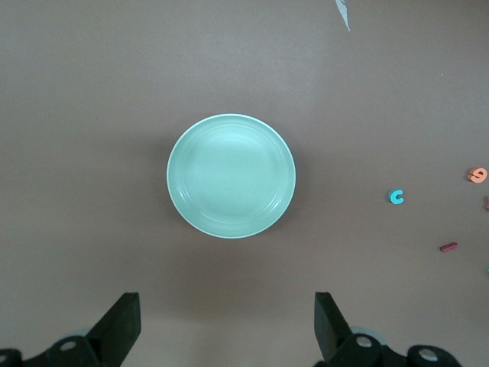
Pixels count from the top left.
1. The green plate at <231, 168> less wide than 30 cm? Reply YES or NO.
YES
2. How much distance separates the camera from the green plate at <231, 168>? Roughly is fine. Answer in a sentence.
In this image, the depth of the green plate at <231, 168> is roughly 47 cm.
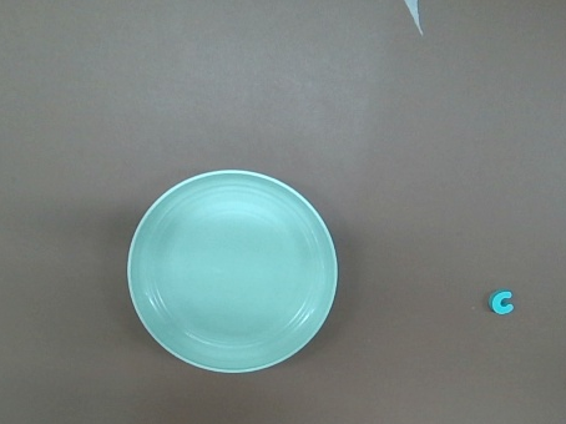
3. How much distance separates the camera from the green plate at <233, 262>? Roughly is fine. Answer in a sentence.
In this image, the depth of the green plate at <233, 262> is roughly 47 cm.
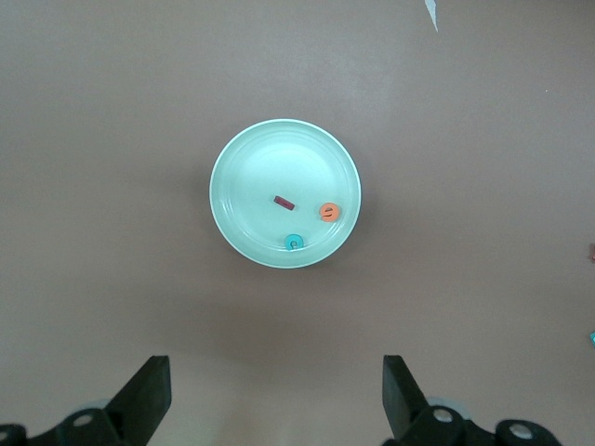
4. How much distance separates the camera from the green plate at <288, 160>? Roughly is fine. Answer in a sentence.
In this image, the depth of the green plate at <288, 160> is roughly 48 cm.
